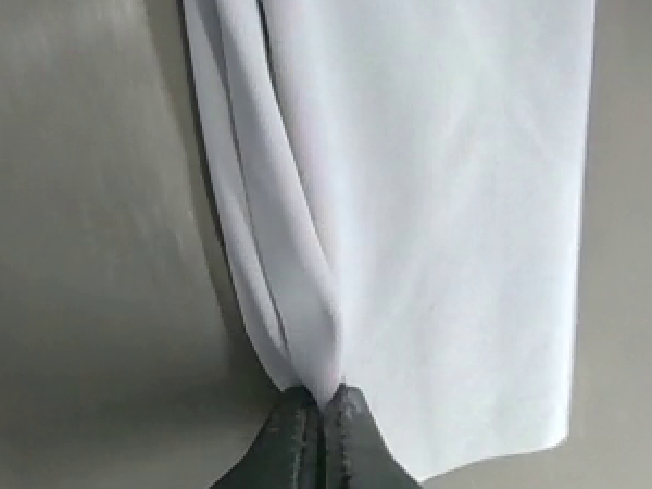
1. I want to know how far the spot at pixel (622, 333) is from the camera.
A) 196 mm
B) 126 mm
A
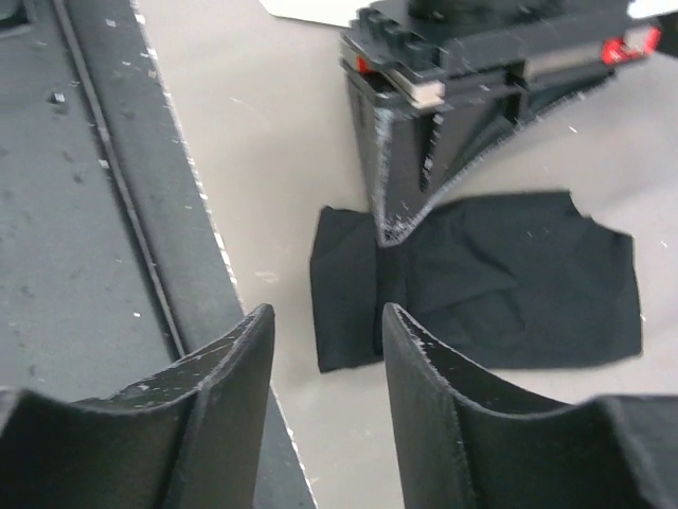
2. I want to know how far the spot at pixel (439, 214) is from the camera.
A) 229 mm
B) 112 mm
A
